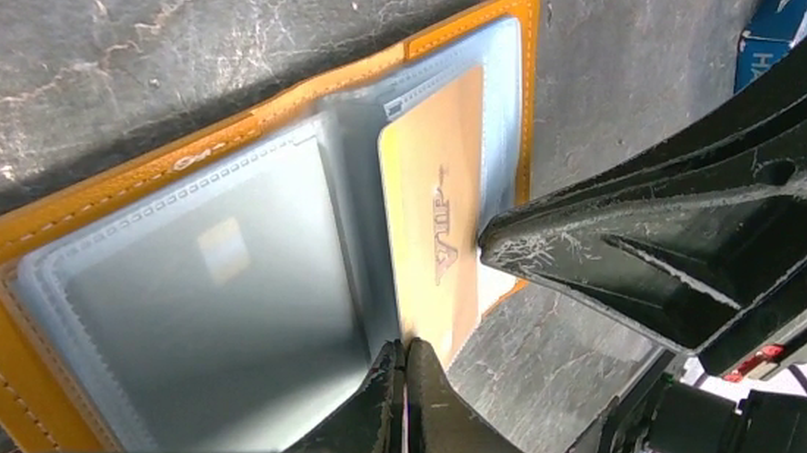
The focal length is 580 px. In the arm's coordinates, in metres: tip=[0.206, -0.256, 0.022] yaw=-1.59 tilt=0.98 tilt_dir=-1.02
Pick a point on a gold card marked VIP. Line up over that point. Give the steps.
Gold card marked VIP: pixel (442, 201)
Going straight down, the gripper lands at: (357, 339)
Error right in the image ≈ 0.014 m
Error up in the image ≈ 0.038 m
Image right, in the arm's axes = (cos(yaw), sin(yaw)) = (cos(-1.59), sin(-1.59)) = (-0.019, -1.000)
Image up, in the arm's axes = (-sin(yaw), cos(yaw)) = (1.000, -0.019)
Move = error right × image right + error up × image up = 0.014 × (-0.019, -1.000) + 0.038 × (1.000, -0.019) = (0.038, -0.015) m
New position = tip + move = (0.206, -0.256) + (0.038, -0.015) = (0.244, -0.271) m
Distance to move = √(0.038² + (-0.015)²) = 0.041 m
Lined up before moving (within 0.02 m)? 0.041 ≥ 0.02, so no
